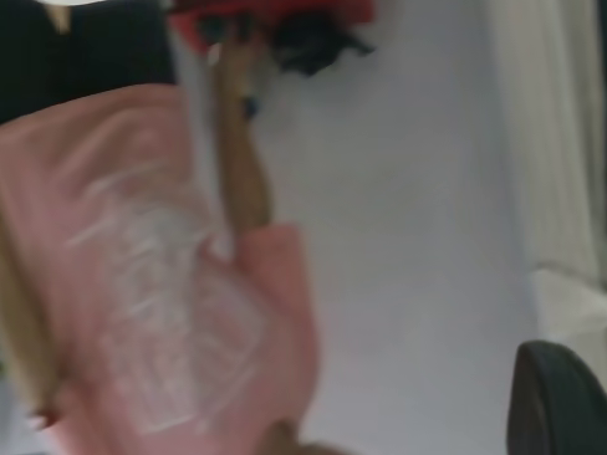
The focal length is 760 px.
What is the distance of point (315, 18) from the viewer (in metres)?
1.422

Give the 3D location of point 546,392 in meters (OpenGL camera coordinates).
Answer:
(0.034, -0.023, -0.106)

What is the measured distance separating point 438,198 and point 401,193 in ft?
0.233

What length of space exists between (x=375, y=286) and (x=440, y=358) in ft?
0.593

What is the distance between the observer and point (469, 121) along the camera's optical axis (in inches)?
55.26

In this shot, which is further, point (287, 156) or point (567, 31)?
point (287, 156)

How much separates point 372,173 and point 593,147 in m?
0.511

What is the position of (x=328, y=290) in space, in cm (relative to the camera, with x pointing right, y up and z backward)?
(5.0, -12.3, -148.0)

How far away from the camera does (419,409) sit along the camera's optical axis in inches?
56.38

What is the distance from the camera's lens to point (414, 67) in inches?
56.49

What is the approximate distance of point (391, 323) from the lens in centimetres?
144.6

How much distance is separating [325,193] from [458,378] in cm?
43.1

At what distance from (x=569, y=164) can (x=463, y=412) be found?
561mm

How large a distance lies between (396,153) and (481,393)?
472 millimetres

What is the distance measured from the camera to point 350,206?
4.827 ft

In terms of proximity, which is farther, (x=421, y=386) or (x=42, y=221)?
(x=421, y=386)

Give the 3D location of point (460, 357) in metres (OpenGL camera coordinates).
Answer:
(0.291, -0.241, -1.413)

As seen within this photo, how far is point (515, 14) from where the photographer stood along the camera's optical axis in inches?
40.69

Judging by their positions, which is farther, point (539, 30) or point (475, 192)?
point (475, 192)

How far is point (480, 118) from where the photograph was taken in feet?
4.584

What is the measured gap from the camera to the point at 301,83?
58.73 inches
